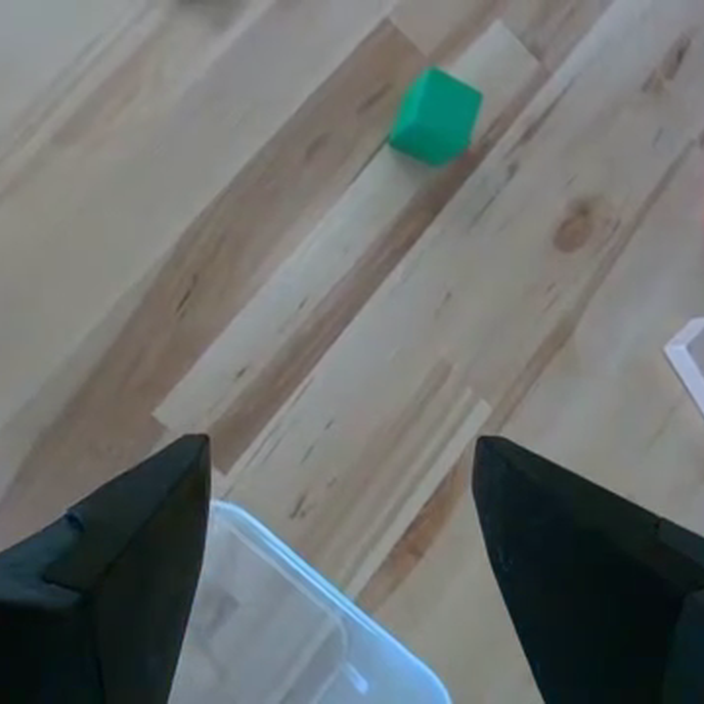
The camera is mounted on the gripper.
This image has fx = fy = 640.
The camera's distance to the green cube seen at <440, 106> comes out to 0.299m.
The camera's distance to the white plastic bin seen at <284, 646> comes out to 0.297m.
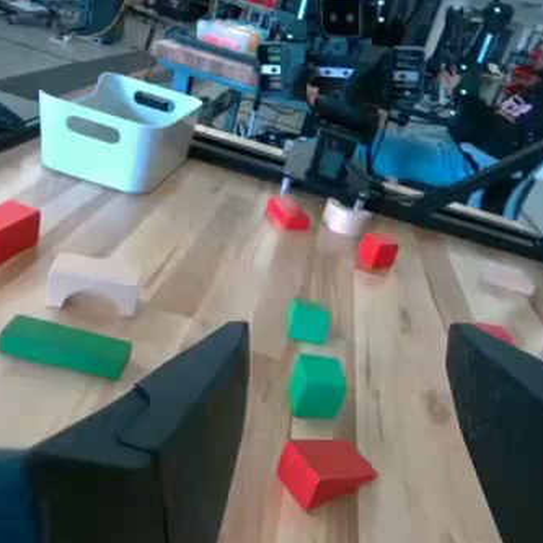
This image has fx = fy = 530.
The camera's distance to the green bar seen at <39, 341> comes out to 0.325m.
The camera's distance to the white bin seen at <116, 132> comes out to 0.557m.
